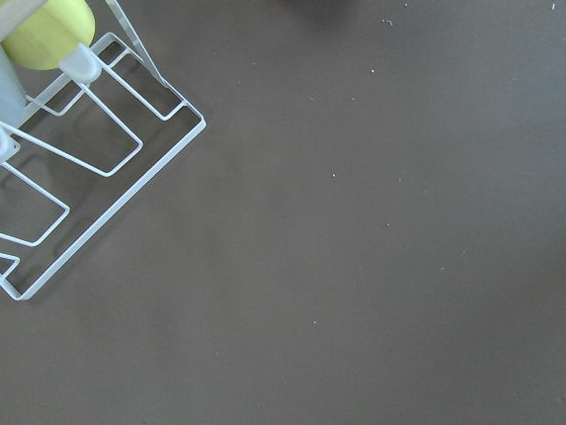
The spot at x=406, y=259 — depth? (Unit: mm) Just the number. 410
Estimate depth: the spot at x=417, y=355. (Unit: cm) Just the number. 39.5
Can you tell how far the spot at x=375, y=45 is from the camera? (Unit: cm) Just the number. 44.7
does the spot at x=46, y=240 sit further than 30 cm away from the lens Yes
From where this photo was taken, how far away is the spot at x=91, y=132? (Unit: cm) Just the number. 43.1
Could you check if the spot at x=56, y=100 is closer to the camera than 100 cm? Yes
